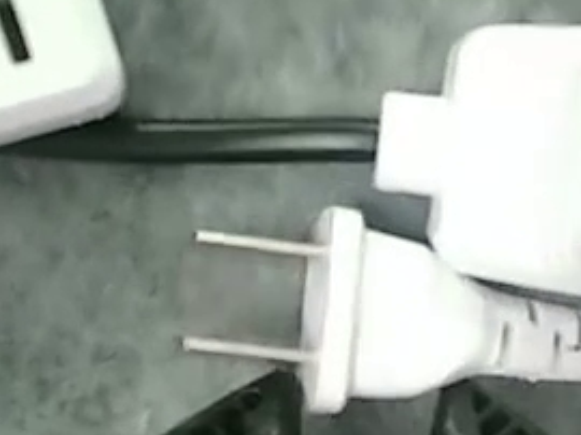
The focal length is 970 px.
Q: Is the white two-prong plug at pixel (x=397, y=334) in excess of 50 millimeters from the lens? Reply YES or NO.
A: YES
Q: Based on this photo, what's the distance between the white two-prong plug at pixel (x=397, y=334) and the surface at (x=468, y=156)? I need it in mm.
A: 22 millimeters
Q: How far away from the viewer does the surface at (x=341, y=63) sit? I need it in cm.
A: 11.9 centimeters
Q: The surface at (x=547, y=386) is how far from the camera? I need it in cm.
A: 12.6 centimeters
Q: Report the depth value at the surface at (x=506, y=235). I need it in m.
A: 0.102 meters
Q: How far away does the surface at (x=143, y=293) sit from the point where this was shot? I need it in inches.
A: 4.9 inches
